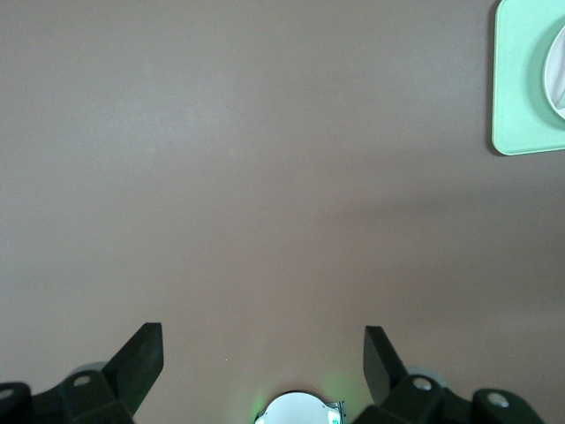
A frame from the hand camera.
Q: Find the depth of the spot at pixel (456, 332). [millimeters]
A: That's 701mm.
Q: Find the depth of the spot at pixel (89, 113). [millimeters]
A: That's 610mm.
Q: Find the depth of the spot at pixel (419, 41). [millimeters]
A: That's 576mm.
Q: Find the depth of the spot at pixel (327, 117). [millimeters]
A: That's 607mm.
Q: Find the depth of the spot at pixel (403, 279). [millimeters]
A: That's 677mm.
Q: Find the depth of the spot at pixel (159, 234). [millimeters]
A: That's 661mm.
